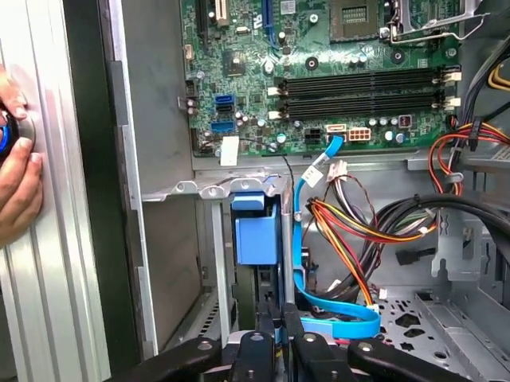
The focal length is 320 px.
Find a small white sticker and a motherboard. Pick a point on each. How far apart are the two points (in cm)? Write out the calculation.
Small white sticker: at (231, 142), depth ≈ 25.1 cm
Motherboard: at (288, 75), depth ≈ 29.2 cm
Difference across the image ≈ 8.6 cm
Depth difference = 29.2 - 25.1 = 4.1 cm
Straight-line distance = sqrt(difference across the image^2 + depth difference^2) = sqrt(8.6^2 + 4.1^2) = 9.5 cm
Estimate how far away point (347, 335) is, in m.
0.158
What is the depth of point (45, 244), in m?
0.375
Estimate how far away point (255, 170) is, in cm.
32.0
